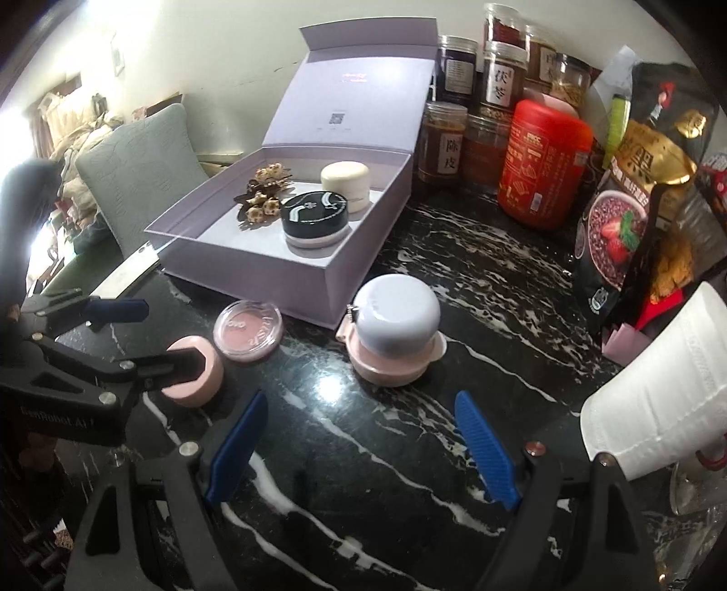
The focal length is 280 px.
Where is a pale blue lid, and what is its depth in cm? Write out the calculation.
Pixel: (395, 337)
Edges: (351, 316), (440, 316)
Size in pixels = 440 - 351 = 89 px
Physical size ≈ 4.9 cm
Depth = focal length * physical size / size in pixels = 280 * 4.9 / 89 = 15.4 cm
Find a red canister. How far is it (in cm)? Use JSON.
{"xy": [541, 168], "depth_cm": 23.2}
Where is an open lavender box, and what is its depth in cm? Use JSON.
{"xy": [255, 268], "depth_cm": 18.9}
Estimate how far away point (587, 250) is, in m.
0.199
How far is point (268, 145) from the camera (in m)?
0.341
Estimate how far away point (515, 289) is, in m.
0.229
